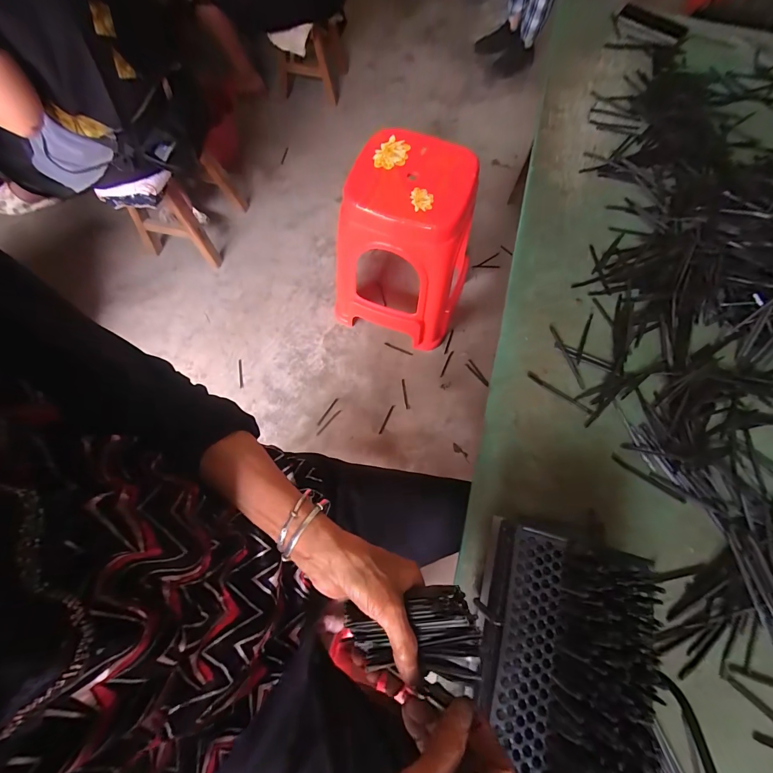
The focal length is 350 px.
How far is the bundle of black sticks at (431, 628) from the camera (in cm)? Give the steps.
Endpoints: (345, 627), (478, 627)
True size ≈ 11.8 cm
Size in the image = 478 - 345 = 133 px
Distance = focal length × true size / size in the image = 350 × 11.8 / 133 = 31.1 cm
